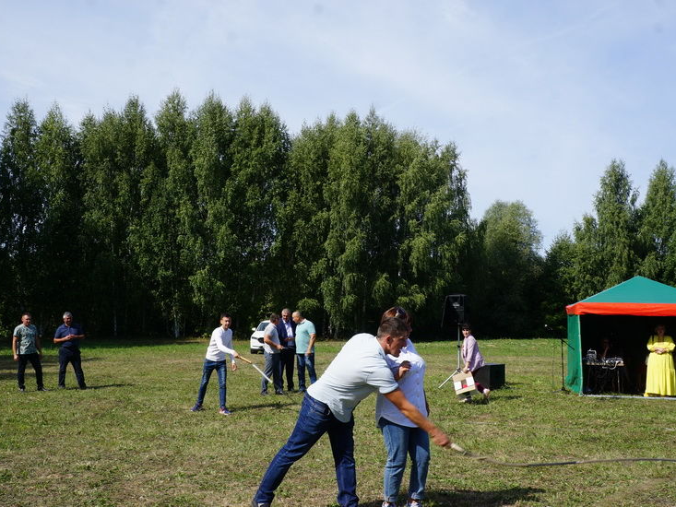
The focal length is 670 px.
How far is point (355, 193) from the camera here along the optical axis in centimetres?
3899

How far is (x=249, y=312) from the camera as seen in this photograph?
40.3 meters

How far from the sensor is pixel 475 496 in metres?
6.86

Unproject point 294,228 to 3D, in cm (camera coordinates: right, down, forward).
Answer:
(-261, -152, 4012)

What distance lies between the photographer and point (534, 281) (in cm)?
5520

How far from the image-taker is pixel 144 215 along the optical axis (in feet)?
130

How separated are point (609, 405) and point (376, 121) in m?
30.5

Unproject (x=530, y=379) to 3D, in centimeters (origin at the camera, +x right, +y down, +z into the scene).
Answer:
(541, 354, 1886)

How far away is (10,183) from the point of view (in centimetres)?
3768

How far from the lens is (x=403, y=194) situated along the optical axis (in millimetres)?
40027

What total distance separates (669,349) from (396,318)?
507 inches

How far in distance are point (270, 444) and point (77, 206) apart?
34914 millimetres

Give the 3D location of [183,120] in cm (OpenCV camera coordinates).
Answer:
(-960, -830, 4153)

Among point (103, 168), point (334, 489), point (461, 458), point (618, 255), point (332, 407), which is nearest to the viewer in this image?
point (332, 407)

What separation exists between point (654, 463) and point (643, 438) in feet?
6.16

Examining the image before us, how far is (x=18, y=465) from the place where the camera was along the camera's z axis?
8.21 m

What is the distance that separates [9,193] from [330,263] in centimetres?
1862

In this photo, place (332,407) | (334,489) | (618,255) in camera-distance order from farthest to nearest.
(618,255)
(334,489)
(332,407)

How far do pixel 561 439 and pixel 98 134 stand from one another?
119ft

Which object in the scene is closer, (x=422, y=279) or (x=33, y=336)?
(x=33, y=336)

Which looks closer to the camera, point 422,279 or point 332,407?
point 332,407

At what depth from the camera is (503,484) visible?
7354 mm

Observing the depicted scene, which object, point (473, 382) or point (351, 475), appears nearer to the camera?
point (351, 475)
